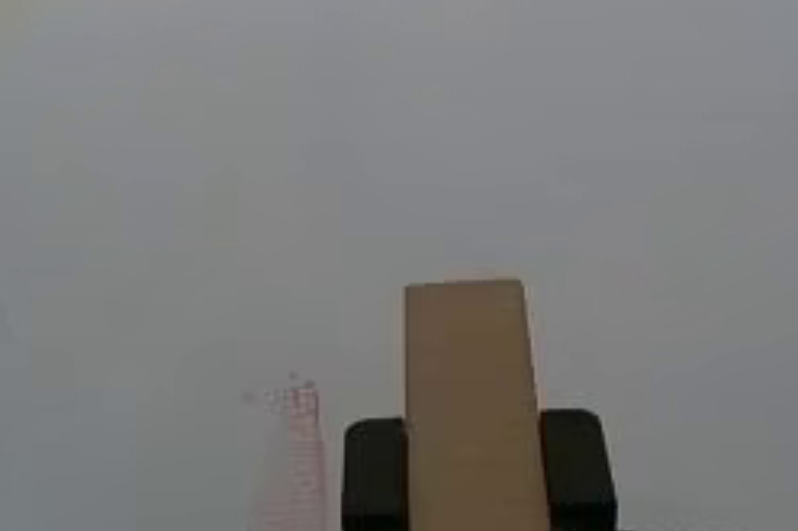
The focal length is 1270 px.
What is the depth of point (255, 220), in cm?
24.6
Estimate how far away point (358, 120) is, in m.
0.266
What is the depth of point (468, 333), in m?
0.182
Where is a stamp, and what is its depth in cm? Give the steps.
Pixel: (474, 439)
Edge pixels: (405, 480), (543, 474)
Span in the image = sqrt((543 - 405)**2 + (480 - 474)**2) = 138 px
Physical span ~ 1.8 cm
Distance = focal length * physical span / span in the image = 1270 * 1.8 / 138 = 16.6 cm
